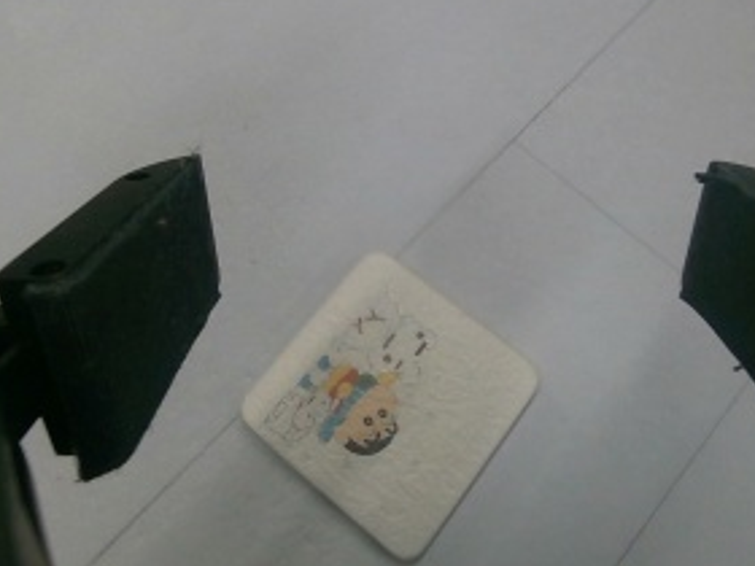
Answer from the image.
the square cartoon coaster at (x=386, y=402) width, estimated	5.7cm
